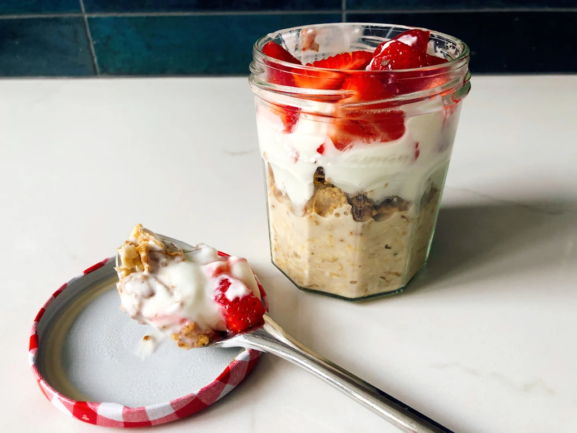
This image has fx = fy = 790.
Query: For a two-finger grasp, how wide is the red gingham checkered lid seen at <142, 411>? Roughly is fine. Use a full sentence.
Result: Measured across, the red gingham checkered lid seen at <142, 411> comes to 7 centimetres.
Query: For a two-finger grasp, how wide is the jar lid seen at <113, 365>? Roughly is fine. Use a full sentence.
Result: Measured across, the jar lid seen at <113, 365> comes to 8 centimetres.
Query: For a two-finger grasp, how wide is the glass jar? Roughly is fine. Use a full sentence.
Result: Measured across, the glass jar comes to 7 centimetres.
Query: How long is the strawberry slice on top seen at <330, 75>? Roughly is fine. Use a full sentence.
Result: The physical length of the strawberry slice on top seen at <330, 75> comes to roughly 3 centimetres.
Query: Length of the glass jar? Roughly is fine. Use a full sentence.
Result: Along its longest axis, the glass jar measures 11 centimetres.
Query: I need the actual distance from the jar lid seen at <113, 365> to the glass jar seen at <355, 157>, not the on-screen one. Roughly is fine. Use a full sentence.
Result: A straight line from the jar lid seen at <113, 365> to the glass jar seen at <355, 157> would be 12 centimetres long.
